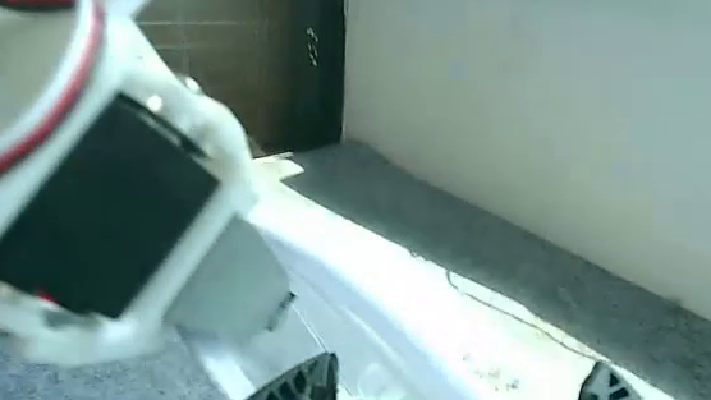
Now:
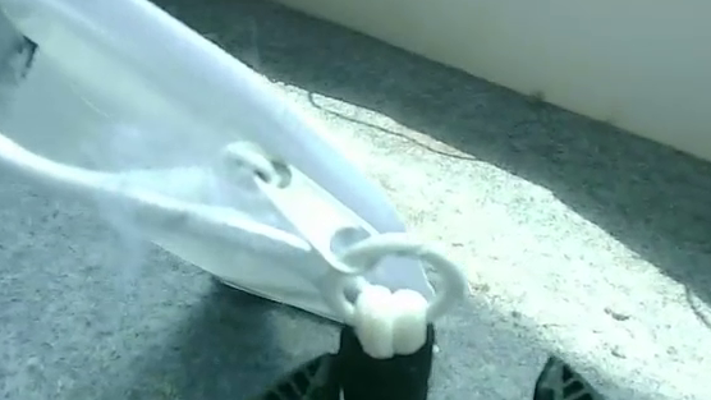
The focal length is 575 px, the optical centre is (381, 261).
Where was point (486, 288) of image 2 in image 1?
out of view
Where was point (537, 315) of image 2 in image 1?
out of view
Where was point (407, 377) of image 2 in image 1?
moved
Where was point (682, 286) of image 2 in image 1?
out of view
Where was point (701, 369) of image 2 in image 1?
out of view
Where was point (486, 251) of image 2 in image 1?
out of view
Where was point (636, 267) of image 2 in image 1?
out of view
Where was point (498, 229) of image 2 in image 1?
out of view
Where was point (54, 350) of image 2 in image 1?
out of view
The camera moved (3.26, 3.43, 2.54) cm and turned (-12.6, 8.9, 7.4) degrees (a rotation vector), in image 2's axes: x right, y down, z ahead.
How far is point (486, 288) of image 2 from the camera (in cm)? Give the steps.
Match in image 1: out of view, so can't triangulate
Estimated depth: about 32.1 cm
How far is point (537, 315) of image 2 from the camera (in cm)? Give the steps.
Match in image 1: out of view, so can't triangulate
Estimated depth: about 30.7 cm
